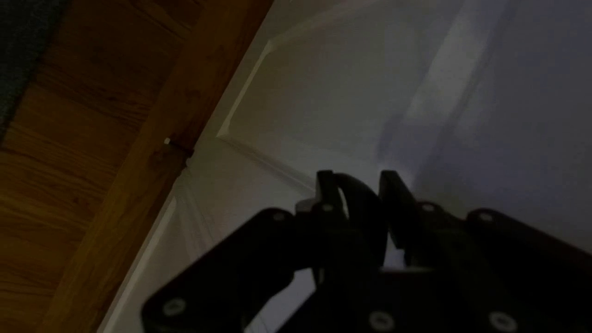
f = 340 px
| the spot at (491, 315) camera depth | 7.0 cm |
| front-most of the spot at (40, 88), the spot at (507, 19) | the spot at (507, 19) |
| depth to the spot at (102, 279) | 97.6 cm |
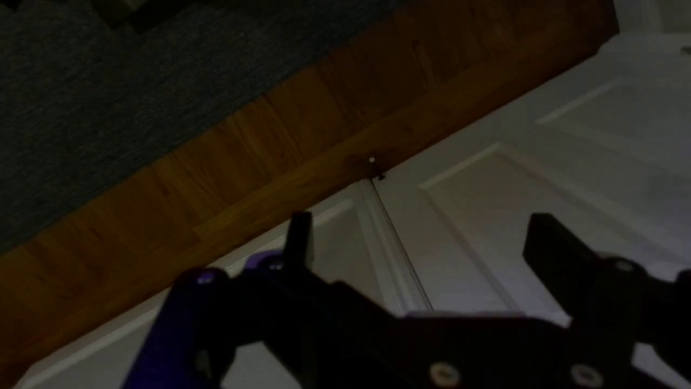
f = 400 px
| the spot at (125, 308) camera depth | 145.5 cm |
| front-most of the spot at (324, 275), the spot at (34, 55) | the spot at (324, 275) |
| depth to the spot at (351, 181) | 135.0 cm |
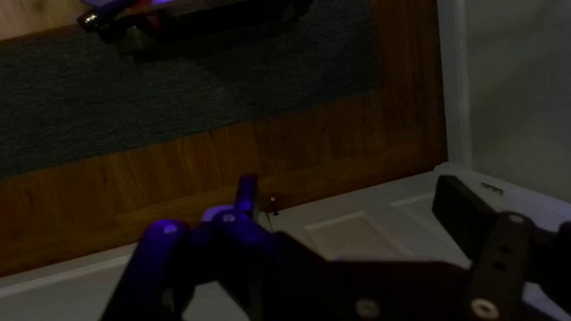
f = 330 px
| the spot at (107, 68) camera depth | 123.6 cm |
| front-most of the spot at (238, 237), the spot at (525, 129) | the spot at (238, 237) |
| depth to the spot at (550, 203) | 109.3 cm |
